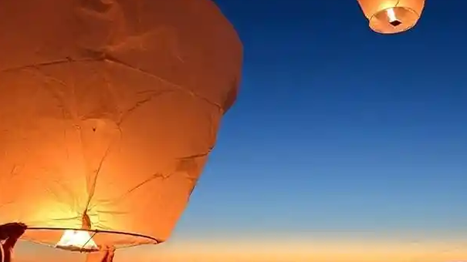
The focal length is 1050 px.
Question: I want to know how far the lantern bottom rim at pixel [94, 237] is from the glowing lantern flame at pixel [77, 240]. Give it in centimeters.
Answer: Roughly 4.8 cm.

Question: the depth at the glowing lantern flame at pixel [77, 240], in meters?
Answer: Roughly 2.606 m.

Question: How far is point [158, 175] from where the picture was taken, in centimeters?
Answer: Roughly 268.4 cm.

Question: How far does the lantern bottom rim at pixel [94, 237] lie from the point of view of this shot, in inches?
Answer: Roughly 103.7 in.

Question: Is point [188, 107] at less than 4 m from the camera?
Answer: Yes.

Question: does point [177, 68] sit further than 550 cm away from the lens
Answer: No.

